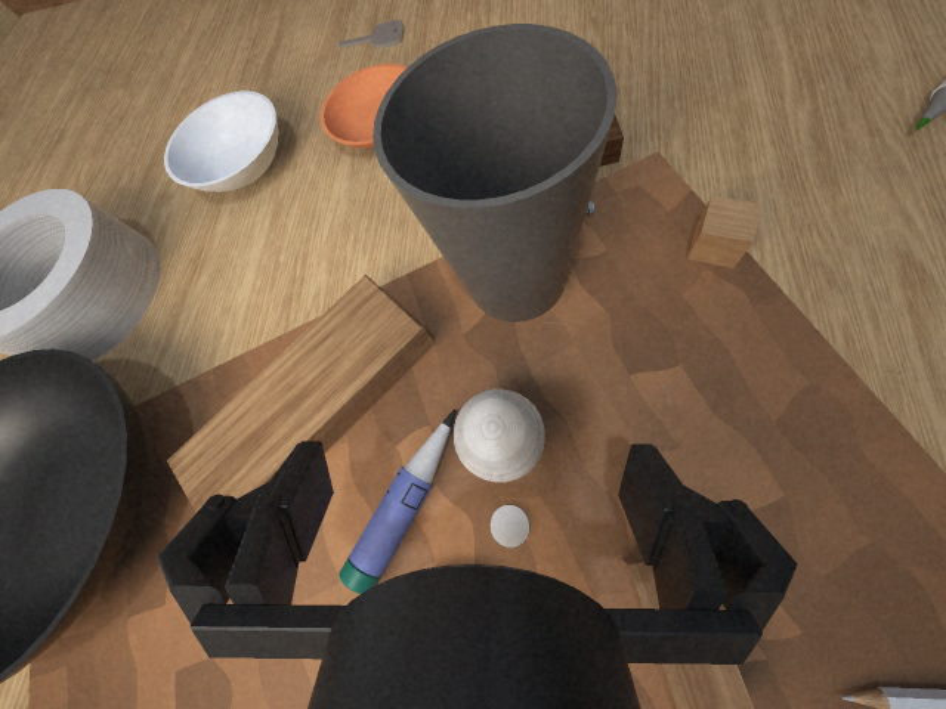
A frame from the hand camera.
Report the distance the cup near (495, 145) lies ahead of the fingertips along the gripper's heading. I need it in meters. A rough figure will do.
0.10m
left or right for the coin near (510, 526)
right
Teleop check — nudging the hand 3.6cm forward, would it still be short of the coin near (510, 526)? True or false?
false
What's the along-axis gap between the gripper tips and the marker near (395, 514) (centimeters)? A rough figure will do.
2cm
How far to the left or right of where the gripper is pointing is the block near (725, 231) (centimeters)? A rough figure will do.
right: 12cm
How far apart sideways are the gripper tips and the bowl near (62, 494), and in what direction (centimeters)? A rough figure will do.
left: 25cm
